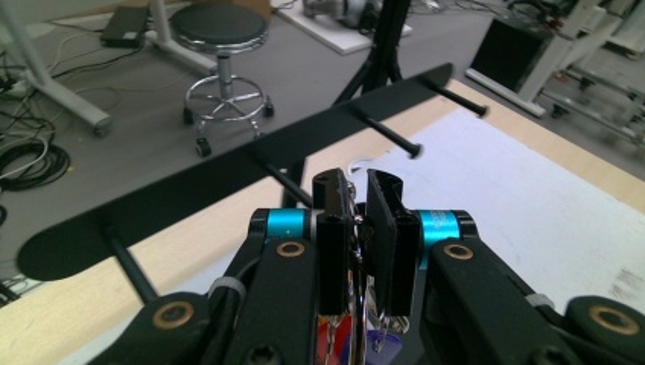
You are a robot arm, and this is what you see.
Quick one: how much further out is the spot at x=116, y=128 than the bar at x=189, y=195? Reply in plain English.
The spot at x=116, y=128 is more remote from the camera than the bar at x=189, y=195 by 1.18 metres.
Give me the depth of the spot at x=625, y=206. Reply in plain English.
Relative to the camera, the spot at x=625, y=206 sits at a depth of 0.44 metres.
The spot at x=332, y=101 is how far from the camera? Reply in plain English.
Seen from the camera, the spot at x=332, y=101 lies at a depth of 1.63 metres.
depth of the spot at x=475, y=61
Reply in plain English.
Relative to the camera, the spot at x=475, y=61 sits at a depth of 1.95 metres.
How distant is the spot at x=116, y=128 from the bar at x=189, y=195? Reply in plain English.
In the real scene, the bar at x=189, y=195 and the spot at x=116, y=128 are separated by 1.42 metres, point to point.
